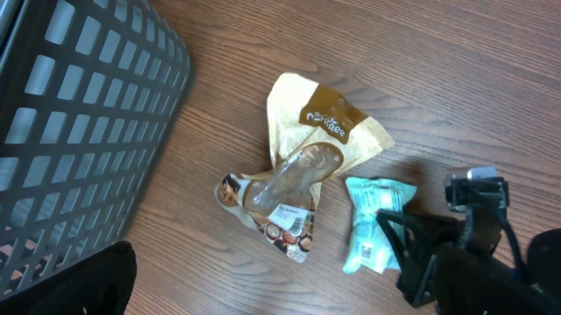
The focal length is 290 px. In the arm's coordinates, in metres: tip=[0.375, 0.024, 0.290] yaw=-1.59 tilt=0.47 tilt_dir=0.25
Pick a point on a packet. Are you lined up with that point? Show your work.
Packet: at (326, 136)
Going straight down, the gripper lands at: (309, 185)
Error right in the image ≈ 0.020 m
Error up in the image ≈ 0.057 m
Image right, in the arm's axes = (cos(yaw), sin(yaw)) = (cos(-1.59), sin(-1.59)) = (-0.019, -1.000)
Image up, in the arm's axes = (-sin(yaw), cos(yaw)) = (1.000, -0.019)
Move = error right · image right + error up · image up = 0.020 · (-0.019, -1.000) + 0.057 · (1.000, -0.019) = (0.057, -0.021) m
Goal = tip + move = (0.375, 0.024) + (0.057, -0.021) = (0.432, 0.003) m
Distance to move = √(0.057² + (-0.021)²) = 0.061 m
Lined up (within 0.02 m)? 0.061 ≥ 0.02, so no
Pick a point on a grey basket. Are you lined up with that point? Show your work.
Grey basket: at (96, 69)
Going straight down, the gripper lands at: (309, 185)
Error right in the image ≈ -0.171 m
Error up in the image ≈ 0.107 m
Image right, in the arm's axes = (cos(yaw), sin(yaw)) = (cos(-1.59), sin(-1.59)) = (-0.019, -1.000)
Image up, in the arm's axes = (-sin(yaw), cos(yaw)) = (1.000, -0.019)
Move = error right · image right + error up · image up = -0.171 · (-0.019, -1.000) + 0.107 · (1.000, -0.019) = (0.110, 0.169) m
Goal = tip + move = (0.375, 0.024) + (0.110, 0.169) = (0.485, 0.193) m
Distance to move = √(0.110² + 0.169²) = 0.202 m
Lined up (within 0.02 m)? 0.202 ≥ 0.02, so no
